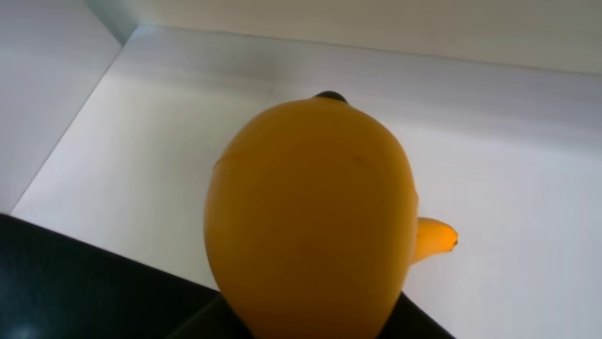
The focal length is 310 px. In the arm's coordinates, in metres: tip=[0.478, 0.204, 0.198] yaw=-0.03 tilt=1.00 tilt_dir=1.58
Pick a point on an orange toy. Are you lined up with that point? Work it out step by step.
Orange toy: at (310, 226)
Going straight down, the gripper lands at: (295, 283)
Gap right in the picture: about 0.008 m
Gap up in the picture: about 0.006 m
Picture right, in the arm's axes = (cos(yaw), sin(yaw)) = (cos(-0.03), sin(-0.03)) = (1.000, -0.030)
Picture up, in the arm's axes = (-sin(yaw), cos(yaw)) = (0.030, 1.000)
Move = gap right * picture right + gap up * picture up = 0.008 * (1.000, -0.030) + 0.006 * (0.030, 1.000) = (0.008, 0.006) m
Goal = tip + move = (0.478, 0.204) + (0.008, 0.006) = (0.486, 0.210) m
Distance to move = sqrt(0.008^2 + 0.006^2) = 0.010 m
Lined up (within 0.02 m)? 0.010 < 0.02, so yes
